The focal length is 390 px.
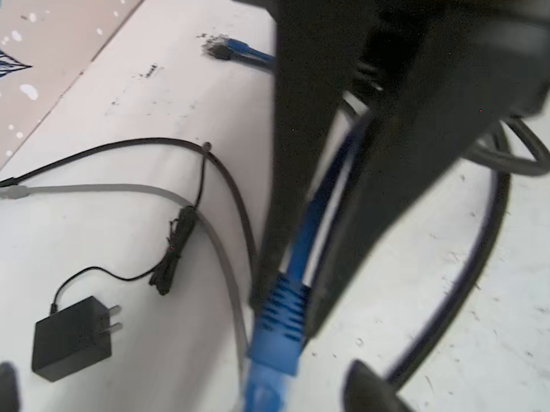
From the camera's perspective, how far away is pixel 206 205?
32.0cm

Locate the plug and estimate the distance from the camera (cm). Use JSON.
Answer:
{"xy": [275, 339], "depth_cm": 10.6}

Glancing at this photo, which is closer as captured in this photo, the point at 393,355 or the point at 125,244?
the point at 393,355

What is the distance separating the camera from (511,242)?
0.254 m

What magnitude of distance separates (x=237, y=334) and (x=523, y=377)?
13.7 centimetres

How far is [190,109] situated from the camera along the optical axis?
1.303 ft

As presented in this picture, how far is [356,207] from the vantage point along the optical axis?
9.6 cm

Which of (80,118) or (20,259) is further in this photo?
(80,118)

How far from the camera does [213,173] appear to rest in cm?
33.9

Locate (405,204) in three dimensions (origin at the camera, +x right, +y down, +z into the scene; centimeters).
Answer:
(2.6, -0.1, 9.4)

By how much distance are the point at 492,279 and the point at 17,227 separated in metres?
0.399

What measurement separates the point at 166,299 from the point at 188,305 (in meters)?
0.019

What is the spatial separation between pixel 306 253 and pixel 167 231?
22.1 cm

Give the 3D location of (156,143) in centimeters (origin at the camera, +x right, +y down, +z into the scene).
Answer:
(-12.2, -6.0, 38.0)

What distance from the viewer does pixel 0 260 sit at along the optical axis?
34.5 cm

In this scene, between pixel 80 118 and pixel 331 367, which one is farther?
pixel 80 118

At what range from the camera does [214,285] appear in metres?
0.278

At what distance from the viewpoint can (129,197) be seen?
0.348 metres
